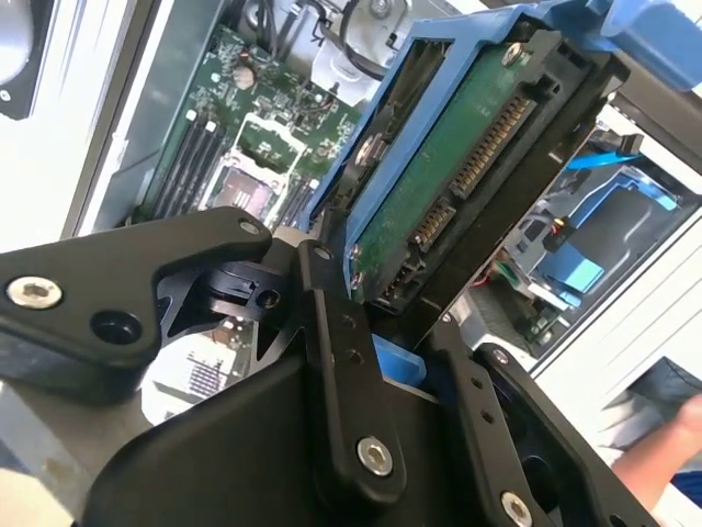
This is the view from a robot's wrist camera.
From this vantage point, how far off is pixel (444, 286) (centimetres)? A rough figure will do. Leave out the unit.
10
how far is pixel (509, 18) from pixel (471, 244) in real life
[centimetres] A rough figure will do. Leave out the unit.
5
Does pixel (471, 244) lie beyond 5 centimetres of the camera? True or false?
true
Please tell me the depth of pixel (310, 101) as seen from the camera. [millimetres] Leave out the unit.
433
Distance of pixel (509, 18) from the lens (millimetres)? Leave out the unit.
97
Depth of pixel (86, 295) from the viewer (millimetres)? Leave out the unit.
65
